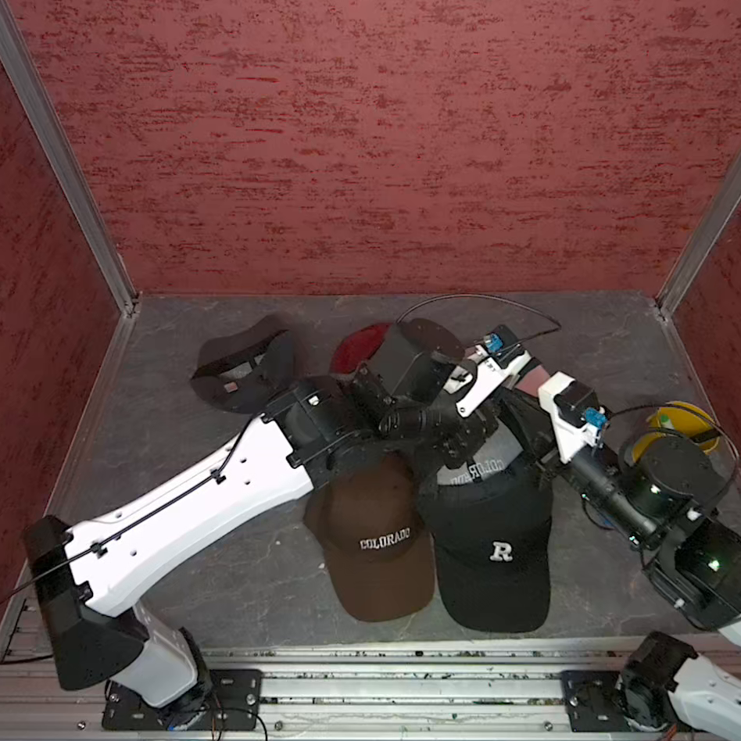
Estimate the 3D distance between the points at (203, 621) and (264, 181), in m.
0.74
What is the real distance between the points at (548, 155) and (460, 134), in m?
0.17
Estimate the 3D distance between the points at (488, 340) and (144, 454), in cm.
71.9
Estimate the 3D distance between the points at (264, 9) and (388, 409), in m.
0.66
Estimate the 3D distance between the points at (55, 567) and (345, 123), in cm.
78.5
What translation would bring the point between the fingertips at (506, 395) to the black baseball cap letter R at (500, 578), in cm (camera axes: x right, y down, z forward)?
3.6, 29.0, 19.1
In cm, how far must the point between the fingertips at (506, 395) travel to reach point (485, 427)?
11.0
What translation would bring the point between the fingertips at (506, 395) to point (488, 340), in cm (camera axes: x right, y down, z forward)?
-4.7, -6.1, -12.7
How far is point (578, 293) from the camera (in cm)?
124.8
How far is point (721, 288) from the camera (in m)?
1.09
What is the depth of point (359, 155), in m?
1.00
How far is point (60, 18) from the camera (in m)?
0.84
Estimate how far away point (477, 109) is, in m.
0.93
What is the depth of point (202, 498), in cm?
42.9
